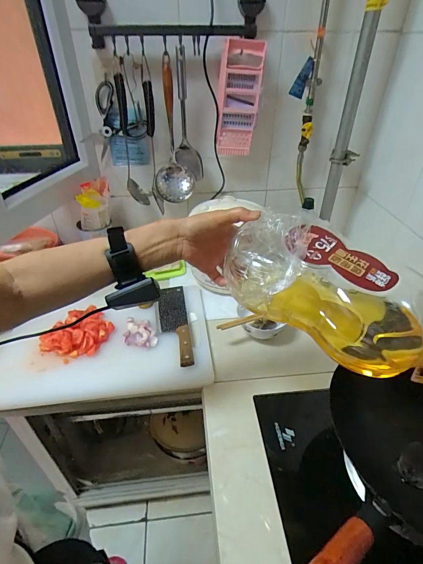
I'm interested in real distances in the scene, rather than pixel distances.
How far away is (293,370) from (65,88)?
3.097 ft

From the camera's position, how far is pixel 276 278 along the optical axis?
0.37m

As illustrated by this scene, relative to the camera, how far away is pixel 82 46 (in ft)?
2.69

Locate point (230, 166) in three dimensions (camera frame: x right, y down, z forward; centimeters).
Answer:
(6.1, -36.7, 102.0)

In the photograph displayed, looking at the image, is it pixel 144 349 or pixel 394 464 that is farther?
pixel 144 349

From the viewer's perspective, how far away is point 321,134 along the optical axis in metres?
1.06

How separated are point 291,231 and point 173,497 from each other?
1.23m

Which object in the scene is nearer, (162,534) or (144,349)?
(144,349)

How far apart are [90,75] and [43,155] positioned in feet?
1.41

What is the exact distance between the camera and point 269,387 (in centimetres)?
68.0

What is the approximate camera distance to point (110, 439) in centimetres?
129.6

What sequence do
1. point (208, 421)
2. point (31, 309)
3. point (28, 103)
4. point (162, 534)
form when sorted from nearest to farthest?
point (31, 309)
point (208, 421)
point (28, 103)
point (162, 534)

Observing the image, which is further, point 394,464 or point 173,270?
point 173,270

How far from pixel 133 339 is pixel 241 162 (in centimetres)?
63.7

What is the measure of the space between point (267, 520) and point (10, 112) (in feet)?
4.17

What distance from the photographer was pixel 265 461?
1.870ft

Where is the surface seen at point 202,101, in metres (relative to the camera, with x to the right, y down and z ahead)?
(-0.025, -0.492, 0.872)

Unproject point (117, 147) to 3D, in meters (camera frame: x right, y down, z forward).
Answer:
(-0.281, -0.402, 0.957)

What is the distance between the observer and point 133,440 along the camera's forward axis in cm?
130.4

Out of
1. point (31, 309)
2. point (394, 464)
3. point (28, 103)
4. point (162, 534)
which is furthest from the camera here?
point (162, 534)

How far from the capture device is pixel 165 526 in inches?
45.53

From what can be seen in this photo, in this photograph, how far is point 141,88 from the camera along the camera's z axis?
82.7 cm

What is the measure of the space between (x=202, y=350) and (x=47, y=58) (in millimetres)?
851
